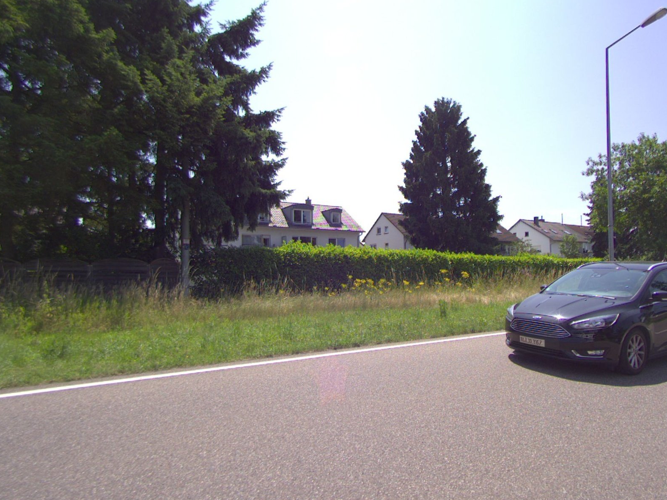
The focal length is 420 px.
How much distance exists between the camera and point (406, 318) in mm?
9816

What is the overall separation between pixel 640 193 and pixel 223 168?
28.8m

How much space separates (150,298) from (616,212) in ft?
122

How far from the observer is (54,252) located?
47.3 feet

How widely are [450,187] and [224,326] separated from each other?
101 ft

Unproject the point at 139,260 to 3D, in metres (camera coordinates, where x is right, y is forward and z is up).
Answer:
(-7.16, 15.66, -0.37)

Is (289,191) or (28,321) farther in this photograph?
(289,191)

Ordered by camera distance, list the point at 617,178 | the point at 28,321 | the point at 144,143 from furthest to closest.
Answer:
the point at 617,178, the point at 144,143, the point at 28,321

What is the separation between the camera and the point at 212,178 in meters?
15.4

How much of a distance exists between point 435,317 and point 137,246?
1144 centimetres

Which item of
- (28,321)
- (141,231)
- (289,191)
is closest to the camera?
(28,321)

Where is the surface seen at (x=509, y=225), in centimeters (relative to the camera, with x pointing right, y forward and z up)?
(3308, 7740, 451)

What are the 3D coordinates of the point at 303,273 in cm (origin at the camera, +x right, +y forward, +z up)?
(-133, 1848, -99)

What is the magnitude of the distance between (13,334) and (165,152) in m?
7.56

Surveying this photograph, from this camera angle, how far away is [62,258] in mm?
14526

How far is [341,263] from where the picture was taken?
19417 millimetres

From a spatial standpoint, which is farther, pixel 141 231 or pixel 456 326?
pixel 141 231

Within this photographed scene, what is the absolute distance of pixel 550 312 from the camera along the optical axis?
21.2 feet

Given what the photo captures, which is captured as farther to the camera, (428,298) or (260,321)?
(428,298)

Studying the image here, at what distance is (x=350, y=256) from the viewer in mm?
19808

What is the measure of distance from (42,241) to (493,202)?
95.9 ft

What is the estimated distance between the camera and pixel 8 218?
1420 cm

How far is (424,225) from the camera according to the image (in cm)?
3408
